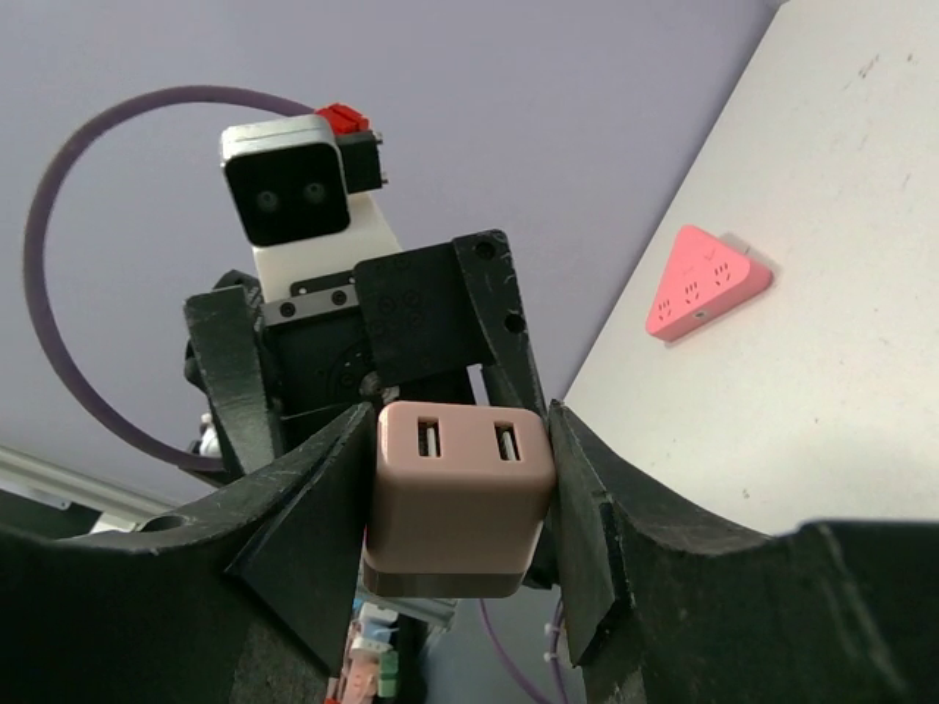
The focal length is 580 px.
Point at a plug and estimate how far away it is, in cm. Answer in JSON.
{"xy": [464, 473], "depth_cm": 12.1}
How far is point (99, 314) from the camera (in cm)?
66.4
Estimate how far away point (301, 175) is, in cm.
21.2
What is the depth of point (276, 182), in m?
0.210
